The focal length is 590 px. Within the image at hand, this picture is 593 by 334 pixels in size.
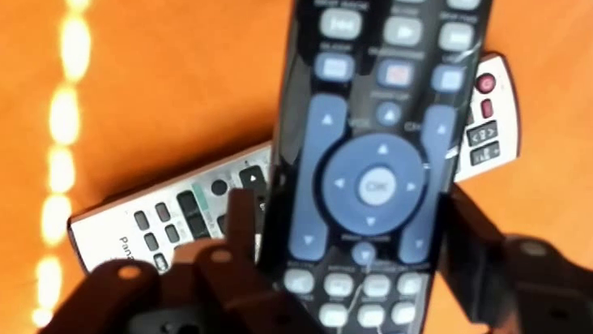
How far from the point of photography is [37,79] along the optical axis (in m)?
0.229

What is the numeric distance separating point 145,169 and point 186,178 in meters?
0.023

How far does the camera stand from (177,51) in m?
0.231

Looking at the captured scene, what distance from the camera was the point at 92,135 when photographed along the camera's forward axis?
238mm

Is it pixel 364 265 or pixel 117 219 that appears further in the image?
pixel 117 219

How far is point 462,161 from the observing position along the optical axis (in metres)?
0.263

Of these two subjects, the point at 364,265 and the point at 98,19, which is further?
the point at 98,19

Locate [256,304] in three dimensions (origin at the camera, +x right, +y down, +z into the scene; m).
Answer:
(-0.007, 0.023, 0.100)

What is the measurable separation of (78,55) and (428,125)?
147mm

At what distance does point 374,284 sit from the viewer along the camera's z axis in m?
0.156

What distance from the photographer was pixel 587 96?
0.968 ft

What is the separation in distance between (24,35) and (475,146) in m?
0.191

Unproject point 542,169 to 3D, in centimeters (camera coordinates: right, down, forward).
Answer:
(11.5, 0.1, 29.5)

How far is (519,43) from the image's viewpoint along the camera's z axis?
0.268 m

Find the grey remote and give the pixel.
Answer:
[169,216]

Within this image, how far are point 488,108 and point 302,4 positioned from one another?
0.146 meters

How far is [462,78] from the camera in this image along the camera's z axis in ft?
0.472

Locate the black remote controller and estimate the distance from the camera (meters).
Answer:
[386, 50], 0.138 meters

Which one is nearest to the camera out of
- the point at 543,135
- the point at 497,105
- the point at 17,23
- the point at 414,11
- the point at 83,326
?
the point at 83,326
